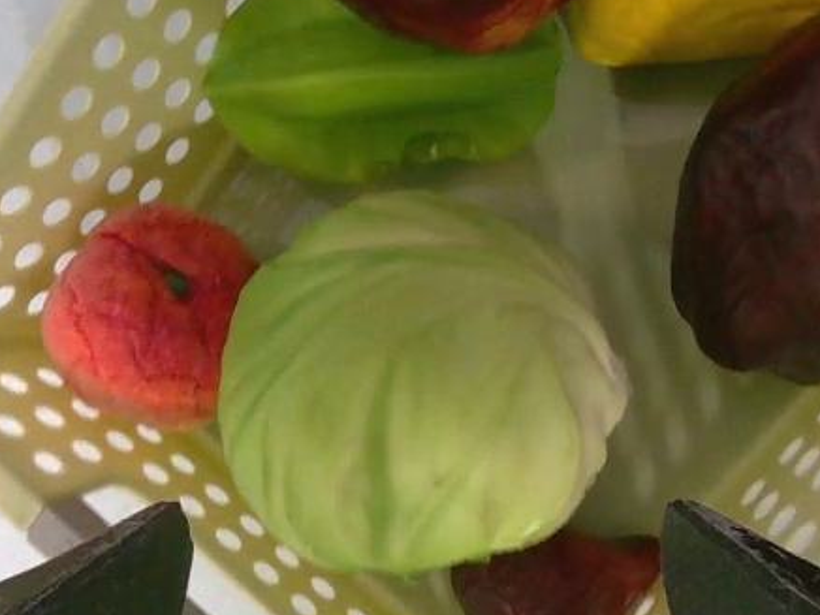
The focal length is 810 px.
**Question:** Is the basket at [55, 158] at a distance of less than 32 cm from the tips of the gripper fingers?
(1) No
(2) Yes
**Answer:** (2)

**Question:** Is the separation between the food at [410, 375] and the tool tip below 5 cm?
(1) No
(2) Yes
**Answer:** (2)

